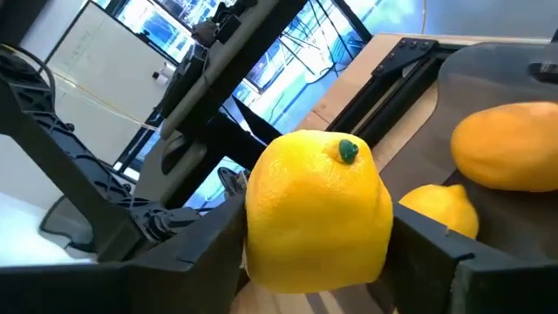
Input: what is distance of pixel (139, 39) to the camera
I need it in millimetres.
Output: 2439
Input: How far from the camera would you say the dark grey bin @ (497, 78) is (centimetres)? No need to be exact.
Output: 20
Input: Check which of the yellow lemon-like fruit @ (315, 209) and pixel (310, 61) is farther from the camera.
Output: pixel (310, 61)
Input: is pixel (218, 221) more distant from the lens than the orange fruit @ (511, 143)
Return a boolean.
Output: False
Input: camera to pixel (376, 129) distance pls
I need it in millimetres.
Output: 319
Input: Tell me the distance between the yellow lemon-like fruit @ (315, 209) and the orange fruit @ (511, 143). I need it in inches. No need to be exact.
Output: 6
